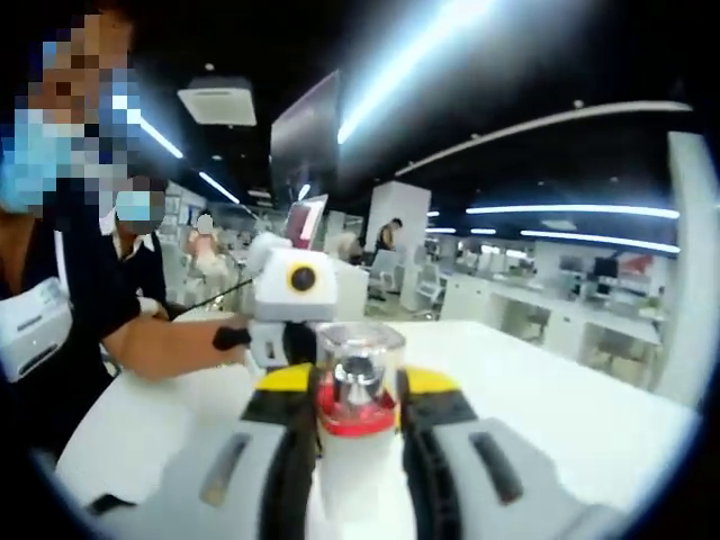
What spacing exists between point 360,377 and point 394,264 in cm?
396.5

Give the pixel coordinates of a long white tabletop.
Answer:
[563,416]

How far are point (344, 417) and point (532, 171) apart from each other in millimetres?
4315

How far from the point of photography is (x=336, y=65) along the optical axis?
5.406 ft

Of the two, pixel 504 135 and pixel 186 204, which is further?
pixel 186 204

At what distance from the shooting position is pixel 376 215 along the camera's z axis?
17.066 feet

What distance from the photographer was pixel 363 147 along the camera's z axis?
3809 millimetres

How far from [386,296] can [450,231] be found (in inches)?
99.02

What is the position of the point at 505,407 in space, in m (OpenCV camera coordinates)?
(0.291, 0.283, 0.338)

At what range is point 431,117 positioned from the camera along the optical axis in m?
2.501

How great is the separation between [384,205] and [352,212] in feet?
3.007

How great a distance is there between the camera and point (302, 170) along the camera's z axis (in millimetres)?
865

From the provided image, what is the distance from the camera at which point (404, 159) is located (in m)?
4.041

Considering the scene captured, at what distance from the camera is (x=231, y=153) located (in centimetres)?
395.3

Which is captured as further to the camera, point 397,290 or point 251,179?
point 251,179

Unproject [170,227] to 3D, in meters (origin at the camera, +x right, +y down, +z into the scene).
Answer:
(-4.510, -0.905, 4.241)

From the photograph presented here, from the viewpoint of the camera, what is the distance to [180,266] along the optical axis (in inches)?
51.59

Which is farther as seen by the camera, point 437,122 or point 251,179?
point 251,179
